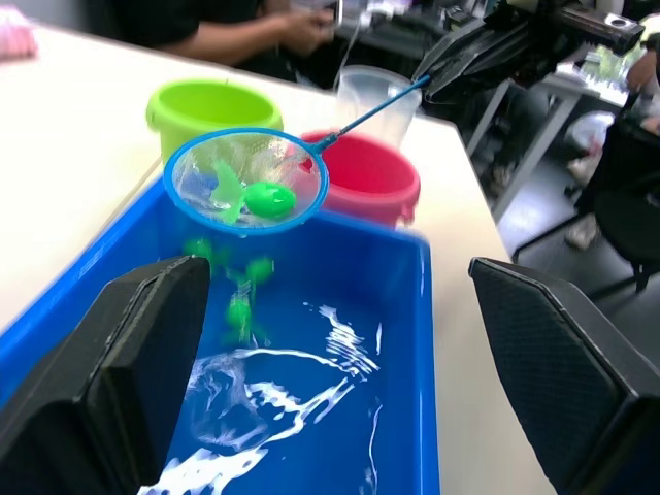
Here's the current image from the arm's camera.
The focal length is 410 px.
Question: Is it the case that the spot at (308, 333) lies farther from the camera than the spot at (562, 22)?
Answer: yes

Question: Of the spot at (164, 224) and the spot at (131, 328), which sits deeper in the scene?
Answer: the spot at (164, 224)

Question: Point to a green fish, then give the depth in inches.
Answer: (270, 198), 7.2 inches

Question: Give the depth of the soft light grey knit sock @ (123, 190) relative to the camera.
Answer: no soft light grey knit sock in view

